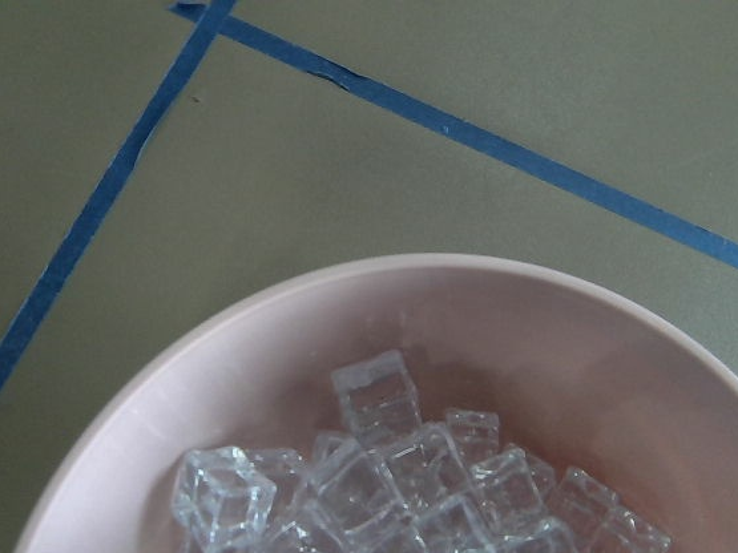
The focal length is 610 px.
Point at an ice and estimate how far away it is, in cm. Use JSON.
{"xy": [222, 497], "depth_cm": 18.7}
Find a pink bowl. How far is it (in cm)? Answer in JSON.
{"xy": [595, 384], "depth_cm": 18.0}
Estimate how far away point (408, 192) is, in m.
0.259
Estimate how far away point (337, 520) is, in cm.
19.1
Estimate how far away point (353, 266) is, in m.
0.153
